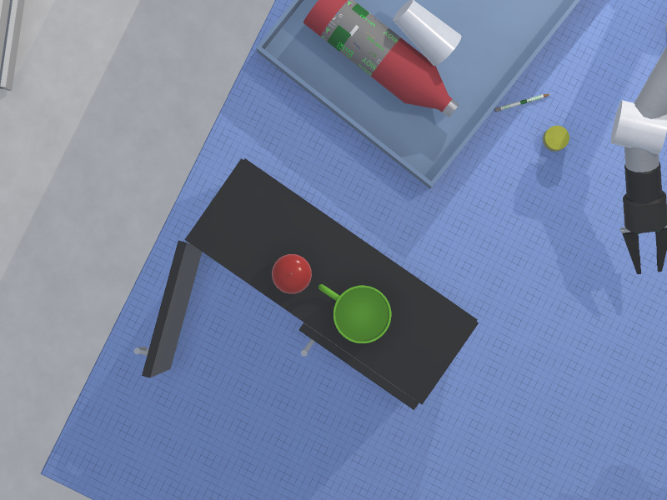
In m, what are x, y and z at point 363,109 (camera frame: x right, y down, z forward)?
(0.055, -0.255, 3.949)

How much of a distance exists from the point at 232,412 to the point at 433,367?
0.57m

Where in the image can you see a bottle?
(380,53)

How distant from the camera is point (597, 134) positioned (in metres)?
3.95

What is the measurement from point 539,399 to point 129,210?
1.26 meters

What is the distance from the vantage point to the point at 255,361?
3.94 m

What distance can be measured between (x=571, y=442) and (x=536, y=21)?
2.511ft

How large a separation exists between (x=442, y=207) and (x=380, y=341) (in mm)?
513

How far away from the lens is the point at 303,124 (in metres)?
3.95

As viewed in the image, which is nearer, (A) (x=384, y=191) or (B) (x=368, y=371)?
(B) (x=368, y=371)

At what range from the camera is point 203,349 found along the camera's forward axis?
3943 millimetres

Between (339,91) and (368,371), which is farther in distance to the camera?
(339,91)

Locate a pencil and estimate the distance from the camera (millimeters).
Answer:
(521, 102), 3945 millimeters

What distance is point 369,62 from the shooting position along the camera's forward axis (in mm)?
3873

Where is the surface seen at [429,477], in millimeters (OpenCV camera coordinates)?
(174, 411, 3938)

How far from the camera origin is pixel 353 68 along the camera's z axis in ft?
12.96

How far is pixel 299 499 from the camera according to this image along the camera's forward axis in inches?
155.01

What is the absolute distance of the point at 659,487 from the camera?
3.94 meters
